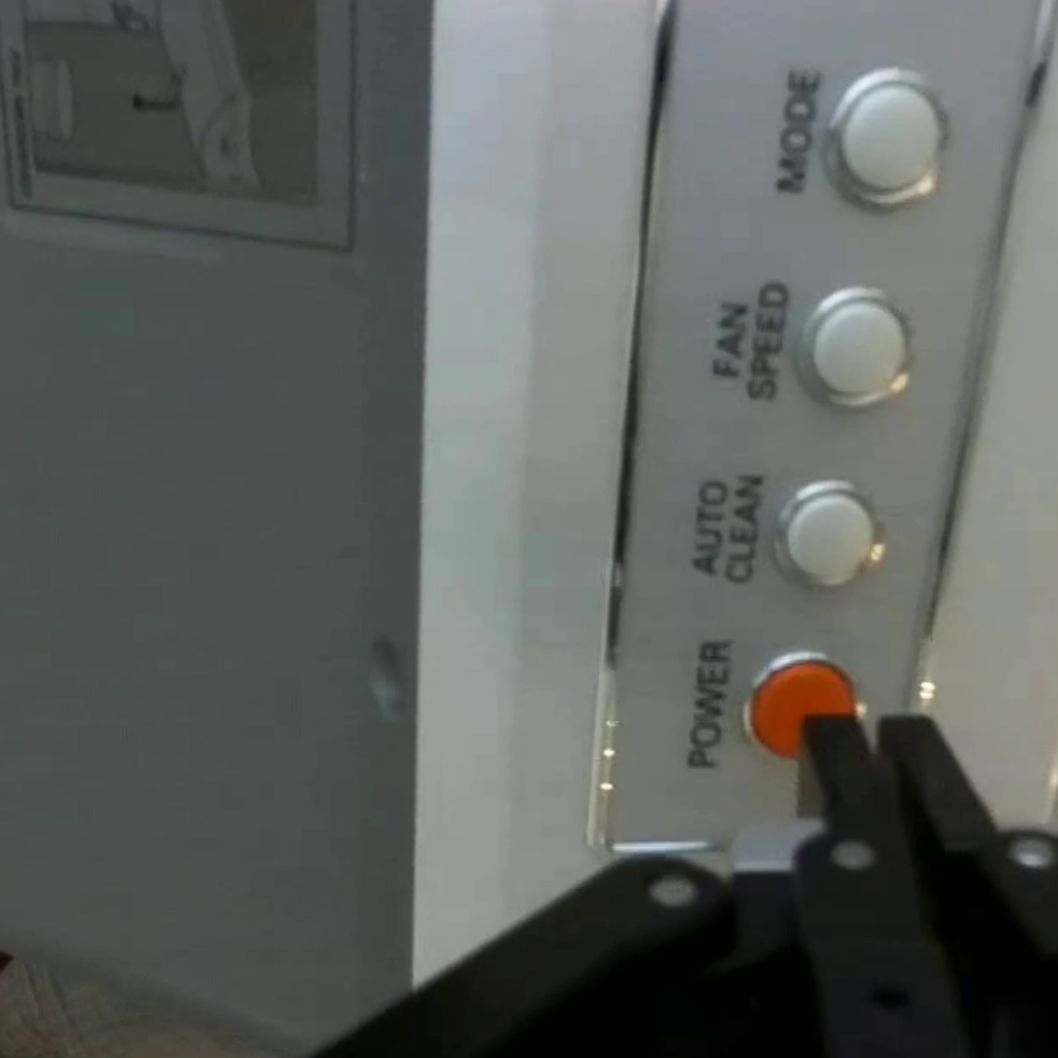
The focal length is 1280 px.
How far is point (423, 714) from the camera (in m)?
0.17
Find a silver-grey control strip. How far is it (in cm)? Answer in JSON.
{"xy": [842, 102], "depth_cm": 15.4}
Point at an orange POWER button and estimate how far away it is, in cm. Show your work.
Pixel: (803, 687)
Edge pixels: (749, 733), (842, 671)
Span in pixels = sqrt((842 - 749)^2 + (733 - 671)^2) = 112 px
Actual span ≈ 1.6 cm
Distance = focal length * actual span / span in pixels = 1280 * 1.6 / 112 = 18.3 cm
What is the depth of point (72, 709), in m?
0.22
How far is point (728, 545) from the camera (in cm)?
17.3
